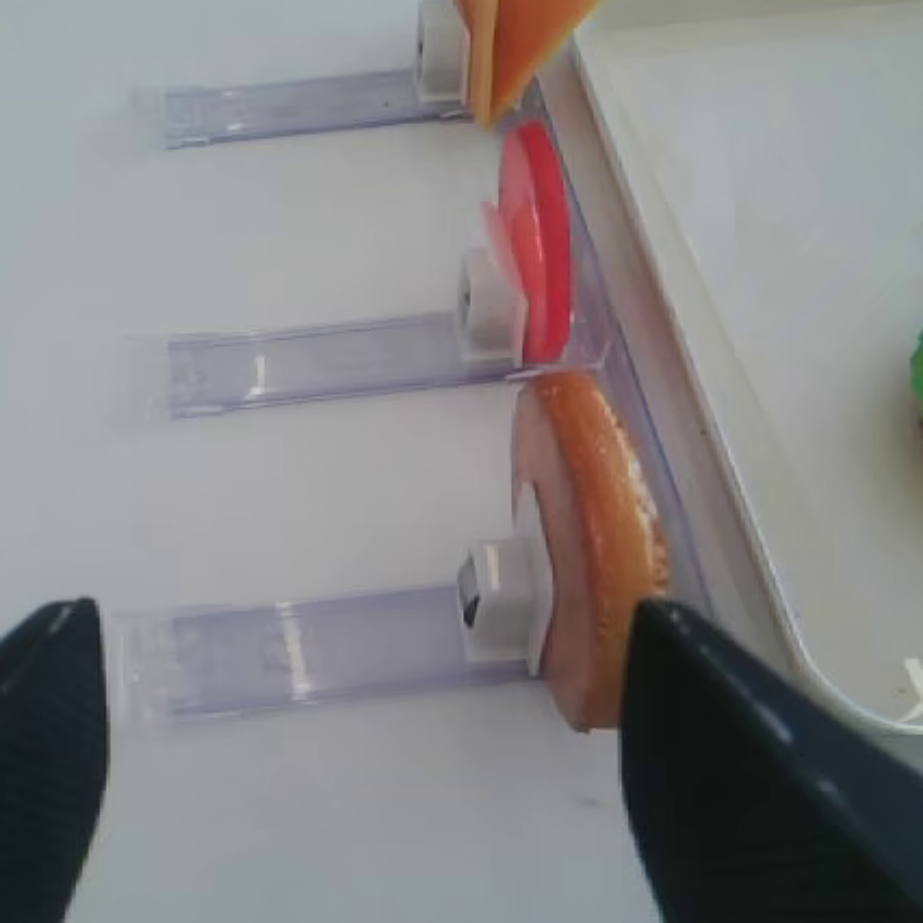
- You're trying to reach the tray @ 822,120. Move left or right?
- Right.
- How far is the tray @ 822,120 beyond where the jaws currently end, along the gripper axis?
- 0.373 meters ahead.
